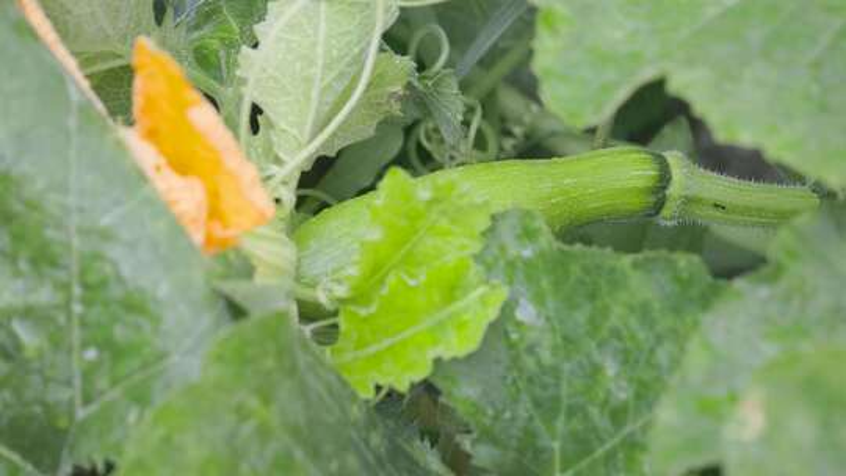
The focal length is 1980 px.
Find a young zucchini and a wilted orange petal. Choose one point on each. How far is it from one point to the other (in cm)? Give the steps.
Young zucchini: at (572, 199), depth ≈ 90.8 cm
Wilted orange petal: at (196, 146), depth ≈ 77.3 cm
Offset across the image ≈ 15.8 cm
Depth offset = 90.8 - 77.3 = 13.5 cm
Straight-line distance = √(offset across the image² + depth offset²) = √(15.8² + 13.5²) = 20.8 cm
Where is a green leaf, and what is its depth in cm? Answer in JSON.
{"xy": [414, 285], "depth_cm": 81.3}
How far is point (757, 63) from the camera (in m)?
0.76
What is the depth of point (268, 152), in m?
0.89
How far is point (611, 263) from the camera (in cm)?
81.1
